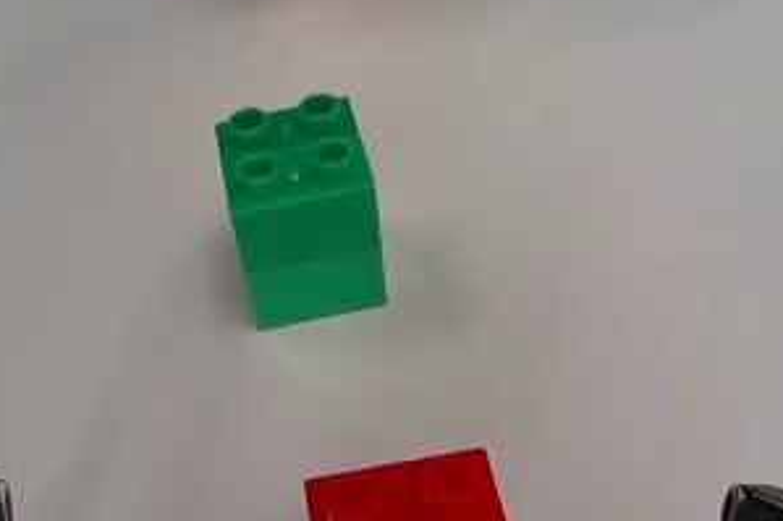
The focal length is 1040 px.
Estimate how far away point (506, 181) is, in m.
0.252
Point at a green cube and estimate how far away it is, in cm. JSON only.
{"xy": [294, 163], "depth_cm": 20.6}
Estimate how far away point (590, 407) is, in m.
0.212
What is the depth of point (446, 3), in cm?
29.7
